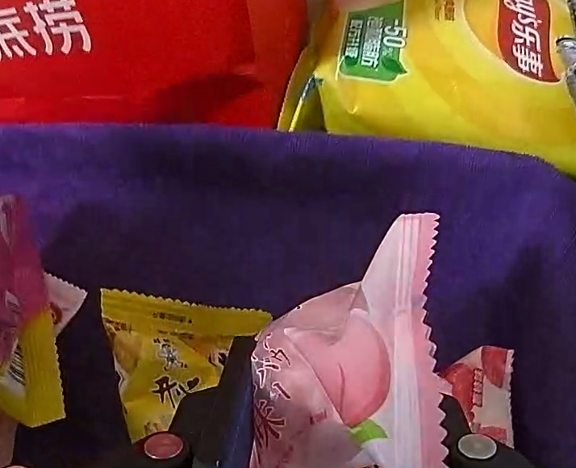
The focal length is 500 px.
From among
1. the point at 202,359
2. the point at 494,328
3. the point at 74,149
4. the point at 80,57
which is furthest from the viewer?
the point at 74,149

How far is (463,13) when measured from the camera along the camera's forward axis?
202 mm

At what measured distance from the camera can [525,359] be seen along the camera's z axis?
143 mm

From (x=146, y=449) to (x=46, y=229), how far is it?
0.176 m

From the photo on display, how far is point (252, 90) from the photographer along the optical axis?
19.3 cm

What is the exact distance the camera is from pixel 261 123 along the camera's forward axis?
0.205 meters

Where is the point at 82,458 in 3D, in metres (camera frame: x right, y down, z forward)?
(-0.079, 0.085, 0.164)

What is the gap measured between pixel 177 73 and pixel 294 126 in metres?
0.053

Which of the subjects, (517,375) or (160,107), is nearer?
(517,375)

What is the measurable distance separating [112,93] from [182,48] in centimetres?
4.4

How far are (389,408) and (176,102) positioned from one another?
0.515ft

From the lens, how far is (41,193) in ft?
0.754

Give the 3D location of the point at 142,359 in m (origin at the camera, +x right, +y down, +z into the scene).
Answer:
(-0.039, 0.034, 0.127)

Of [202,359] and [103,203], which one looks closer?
[202,359]

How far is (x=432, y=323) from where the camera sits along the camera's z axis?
0.169 metres

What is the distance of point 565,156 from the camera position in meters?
0.185

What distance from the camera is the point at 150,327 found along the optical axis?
13.4 centimetres

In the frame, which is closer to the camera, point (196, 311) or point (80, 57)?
point (196, 311)

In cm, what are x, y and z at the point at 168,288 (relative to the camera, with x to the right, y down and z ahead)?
(-4.9, 2.2, 19.7)

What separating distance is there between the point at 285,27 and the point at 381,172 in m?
0.079

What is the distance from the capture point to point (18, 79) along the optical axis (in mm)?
198

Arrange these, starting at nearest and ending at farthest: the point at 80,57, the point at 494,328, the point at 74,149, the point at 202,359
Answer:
the point at 202,359, the point at 494,328, the point at 80,57, the point at 74,149

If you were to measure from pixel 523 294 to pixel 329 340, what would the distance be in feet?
0.303
